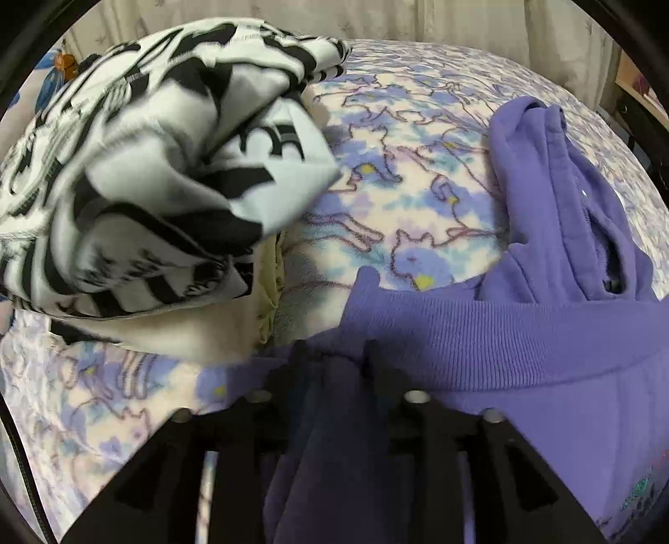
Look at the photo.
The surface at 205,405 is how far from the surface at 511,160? 30.6 cm.
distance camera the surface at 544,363 9.3 cm.
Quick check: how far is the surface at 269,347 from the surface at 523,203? 20.6 cm.
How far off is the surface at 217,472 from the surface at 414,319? 10.7 cm.
